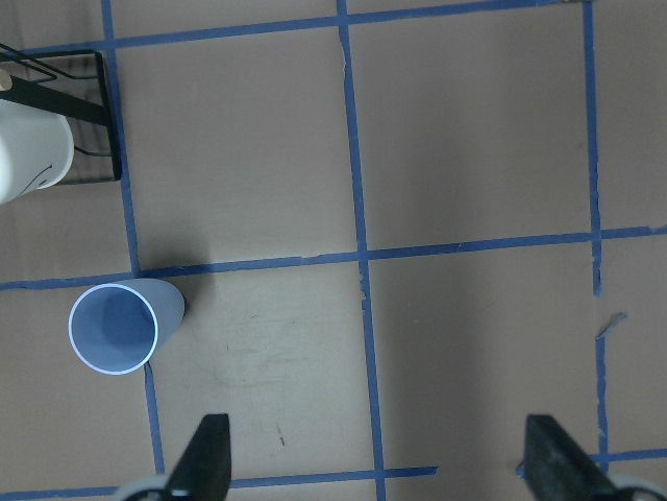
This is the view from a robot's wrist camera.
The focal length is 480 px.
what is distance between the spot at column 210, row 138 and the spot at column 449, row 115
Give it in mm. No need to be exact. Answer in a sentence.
I'd say 247 mm.

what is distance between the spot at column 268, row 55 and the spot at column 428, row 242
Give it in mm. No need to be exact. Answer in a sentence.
I'd say 251 mm.

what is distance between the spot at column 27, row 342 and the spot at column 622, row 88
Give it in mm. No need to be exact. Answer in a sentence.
I'd say 680 mm.

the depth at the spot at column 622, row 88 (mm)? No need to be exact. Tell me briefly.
Roughly 481 mm.

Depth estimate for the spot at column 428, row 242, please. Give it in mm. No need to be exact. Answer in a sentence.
I'd say 501 mm.

